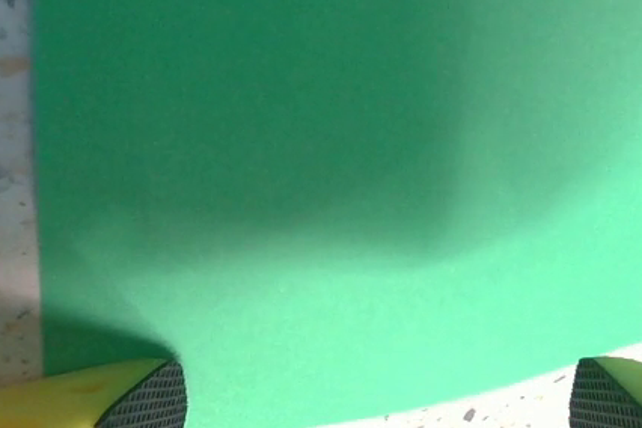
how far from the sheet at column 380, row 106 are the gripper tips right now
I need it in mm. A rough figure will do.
44
